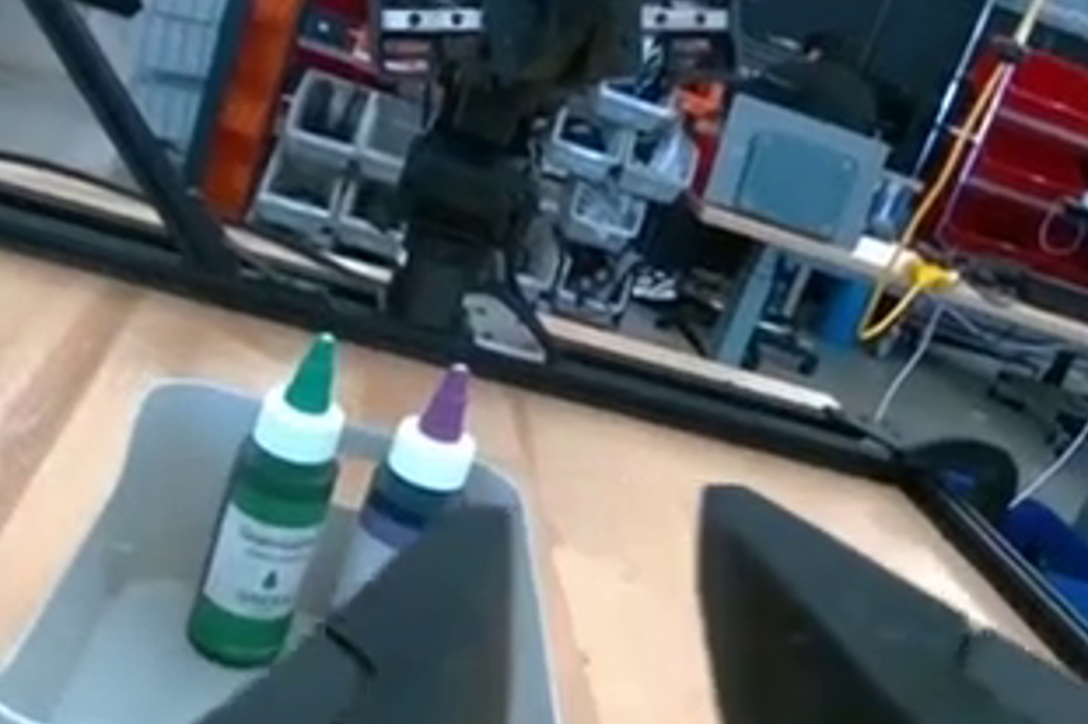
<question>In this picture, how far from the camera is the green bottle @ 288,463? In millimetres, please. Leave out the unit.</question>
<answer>365</answer>
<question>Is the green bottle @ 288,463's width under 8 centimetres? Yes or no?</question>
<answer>yes</answer>
